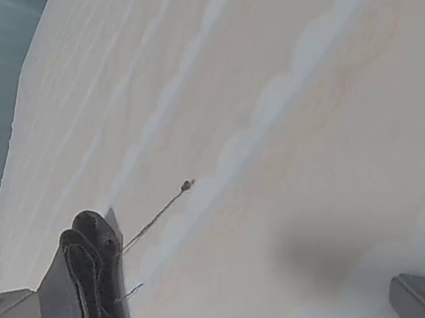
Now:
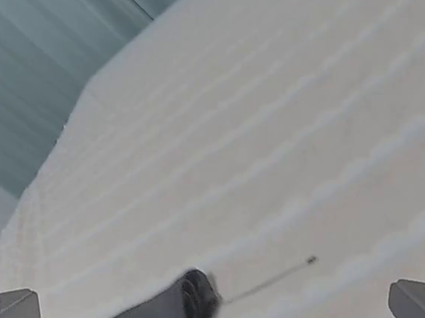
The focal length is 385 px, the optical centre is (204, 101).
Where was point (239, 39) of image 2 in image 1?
out of view
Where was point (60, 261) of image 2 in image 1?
[12, 274]
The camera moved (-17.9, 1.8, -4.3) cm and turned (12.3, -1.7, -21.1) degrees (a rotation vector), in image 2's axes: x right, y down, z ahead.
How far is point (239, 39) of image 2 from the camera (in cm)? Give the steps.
In image 1: out of view, so can't triangulate
Depth by eye ~ 65.3 cm
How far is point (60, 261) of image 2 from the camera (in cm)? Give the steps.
In image 1: (12, 274)
Lens distortion: too large to triangulate
Depth by eye ~ 55.9 cm
